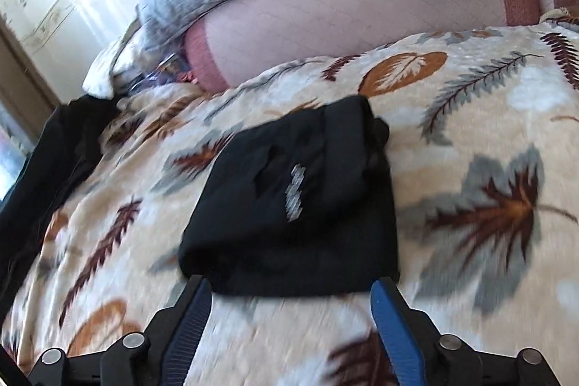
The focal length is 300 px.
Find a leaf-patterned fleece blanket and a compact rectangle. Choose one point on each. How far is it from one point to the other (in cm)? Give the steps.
Leaf-patterned fleece blanket: at (516, 305), depth ≈ 14.9 cm
Compact rectangle: at (295, 207), depth ≈ 22.3 cm
Difference across the image ≈ 15.9 cm
Depth difference = 22.3 - 14.9 = 7.4 cm
Straight-line distance = √(difference across the image² + depth difference²) = √(15.9² + 7.4²) = 17.5 cm
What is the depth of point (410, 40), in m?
0.46
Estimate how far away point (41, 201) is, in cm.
50.8
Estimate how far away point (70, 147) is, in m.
0.60
